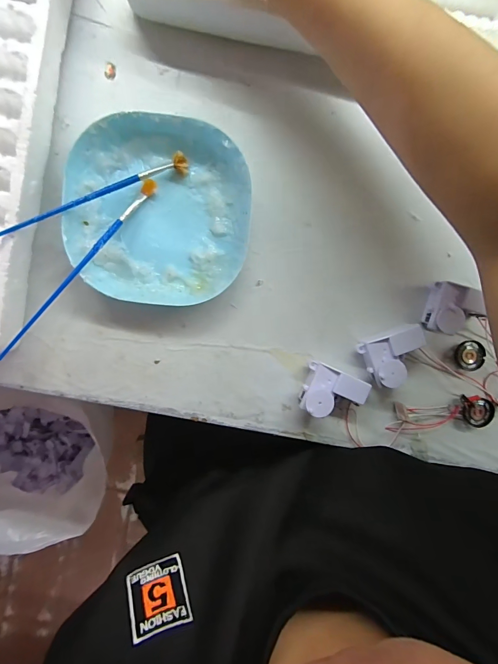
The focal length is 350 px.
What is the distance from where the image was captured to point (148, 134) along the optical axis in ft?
0.831

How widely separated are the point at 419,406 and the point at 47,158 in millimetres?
360

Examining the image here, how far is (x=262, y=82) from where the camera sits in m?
0.270

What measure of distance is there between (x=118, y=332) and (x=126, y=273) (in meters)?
0.048

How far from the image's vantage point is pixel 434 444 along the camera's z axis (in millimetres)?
310

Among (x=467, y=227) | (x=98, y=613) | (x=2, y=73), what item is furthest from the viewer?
(x=2, y=73)

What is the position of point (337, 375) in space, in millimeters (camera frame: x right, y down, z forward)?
(70, 35, 275)

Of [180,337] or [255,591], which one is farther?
[180,337]

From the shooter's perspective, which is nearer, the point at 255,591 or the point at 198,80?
the point at 255,591

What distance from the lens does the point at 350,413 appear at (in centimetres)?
29.8

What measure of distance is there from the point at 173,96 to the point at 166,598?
338 millimetres

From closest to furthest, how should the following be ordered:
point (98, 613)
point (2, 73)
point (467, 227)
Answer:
point (98, 613) < point (467, 227) < point (2, 73)

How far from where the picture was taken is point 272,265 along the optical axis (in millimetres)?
286

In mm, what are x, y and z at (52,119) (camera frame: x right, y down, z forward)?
(-144, -156, 254)

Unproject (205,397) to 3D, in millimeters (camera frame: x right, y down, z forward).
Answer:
(-36, 55, 287)

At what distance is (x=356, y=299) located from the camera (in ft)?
0.973

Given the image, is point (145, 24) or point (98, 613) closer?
point (98, 613)

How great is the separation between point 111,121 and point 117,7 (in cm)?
10.1

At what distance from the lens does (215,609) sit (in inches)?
7.16

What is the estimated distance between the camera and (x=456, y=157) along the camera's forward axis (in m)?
0.194

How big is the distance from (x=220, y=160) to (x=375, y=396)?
23.2 cm

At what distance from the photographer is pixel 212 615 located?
18.0cm

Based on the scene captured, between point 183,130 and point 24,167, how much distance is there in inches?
4.39
